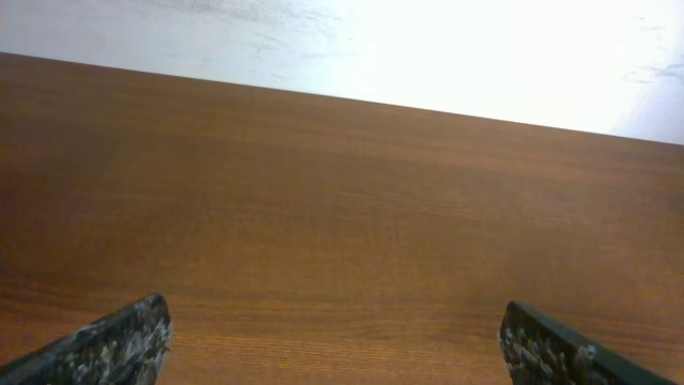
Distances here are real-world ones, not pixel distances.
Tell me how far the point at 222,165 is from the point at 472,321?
1.192 ft

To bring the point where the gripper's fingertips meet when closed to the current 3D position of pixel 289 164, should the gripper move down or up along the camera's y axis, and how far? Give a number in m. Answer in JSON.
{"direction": "up", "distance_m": 0.075}

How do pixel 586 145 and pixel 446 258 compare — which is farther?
pixel 586 145

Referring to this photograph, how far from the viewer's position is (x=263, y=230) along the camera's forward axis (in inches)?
16.12

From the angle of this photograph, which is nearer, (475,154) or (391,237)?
(391,237)

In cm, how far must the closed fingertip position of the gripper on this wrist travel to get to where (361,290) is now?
29.1

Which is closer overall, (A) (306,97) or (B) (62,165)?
(B) (62,165)

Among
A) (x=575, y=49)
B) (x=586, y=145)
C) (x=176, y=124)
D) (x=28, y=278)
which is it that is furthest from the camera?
(x=586, y=145)

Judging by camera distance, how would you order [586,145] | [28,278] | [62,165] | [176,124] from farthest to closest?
[586,145]
[176,124]
[62,165]
[28,278]

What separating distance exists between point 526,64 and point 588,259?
1.079ft

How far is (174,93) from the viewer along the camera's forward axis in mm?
560

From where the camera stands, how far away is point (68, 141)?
45.5 centimetres

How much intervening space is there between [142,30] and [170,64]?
0.201ft

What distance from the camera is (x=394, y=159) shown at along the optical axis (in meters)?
0.535

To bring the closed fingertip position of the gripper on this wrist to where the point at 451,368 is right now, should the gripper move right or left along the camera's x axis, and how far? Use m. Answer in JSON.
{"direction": "right", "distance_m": 0.106}

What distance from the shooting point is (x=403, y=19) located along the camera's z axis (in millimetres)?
529

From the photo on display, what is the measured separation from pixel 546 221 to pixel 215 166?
471 millimetres

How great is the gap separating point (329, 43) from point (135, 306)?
54.6 centimetres

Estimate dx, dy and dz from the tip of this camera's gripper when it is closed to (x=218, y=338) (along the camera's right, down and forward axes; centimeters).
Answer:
(-11.5, 10.1, 22.5)

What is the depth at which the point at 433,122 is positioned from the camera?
2.031ft

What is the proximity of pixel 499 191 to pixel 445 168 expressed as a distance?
0.088m

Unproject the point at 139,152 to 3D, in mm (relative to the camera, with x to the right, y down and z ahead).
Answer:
(-273, -55, 462)

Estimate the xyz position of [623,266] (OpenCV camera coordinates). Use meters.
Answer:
(0.376, 0.098, 0.460)

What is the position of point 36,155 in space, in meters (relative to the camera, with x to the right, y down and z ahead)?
(-0.384, -0.047, 0.430)

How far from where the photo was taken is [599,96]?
0.624 metres

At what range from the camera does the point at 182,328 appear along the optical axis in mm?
321

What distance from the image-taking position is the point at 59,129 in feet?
1.527
